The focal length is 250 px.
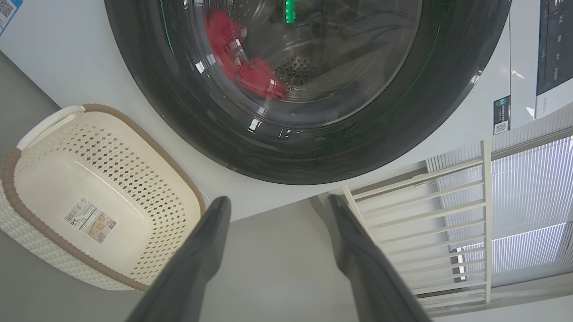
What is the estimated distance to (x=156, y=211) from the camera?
20.28 inches

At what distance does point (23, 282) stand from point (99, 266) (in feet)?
0.48

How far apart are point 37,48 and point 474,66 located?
2.093ft

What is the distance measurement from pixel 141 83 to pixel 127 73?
0.06 m

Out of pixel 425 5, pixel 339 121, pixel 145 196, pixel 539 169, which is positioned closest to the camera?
pixel 425 5

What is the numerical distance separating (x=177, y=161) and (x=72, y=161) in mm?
188

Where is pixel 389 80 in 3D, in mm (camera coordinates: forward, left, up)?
(349, -146, 114)

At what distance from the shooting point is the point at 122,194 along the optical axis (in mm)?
491

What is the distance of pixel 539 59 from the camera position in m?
0.33

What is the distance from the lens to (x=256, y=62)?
428 millimetres

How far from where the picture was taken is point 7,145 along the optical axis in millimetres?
348

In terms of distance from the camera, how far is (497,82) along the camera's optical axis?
0.35 metres

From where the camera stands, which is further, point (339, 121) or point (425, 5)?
point (339, 121)

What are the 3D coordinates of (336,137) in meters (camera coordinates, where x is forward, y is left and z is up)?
(0.394, -0.081, 0.037)

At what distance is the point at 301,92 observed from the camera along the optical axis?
43.3 centimetres

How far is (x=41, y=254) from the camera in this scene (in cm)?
28.4

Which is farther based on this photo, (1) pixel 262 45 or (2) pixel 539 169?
(2) pixel 539 169

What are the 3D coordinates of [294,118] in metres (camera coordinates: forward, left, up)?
(0.425, -0.014, 0.072)

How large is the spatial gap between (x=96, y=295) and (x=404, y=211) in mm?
1655

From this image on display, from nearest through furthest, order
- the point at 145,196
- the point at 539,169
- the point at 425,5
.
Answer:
the point at 425,5
the point at 145,196
the point at 539,169

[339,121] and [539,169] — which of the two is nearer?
[339,121]

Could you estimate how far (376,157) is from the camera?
393 mm

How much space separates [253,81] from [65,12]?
291 mm
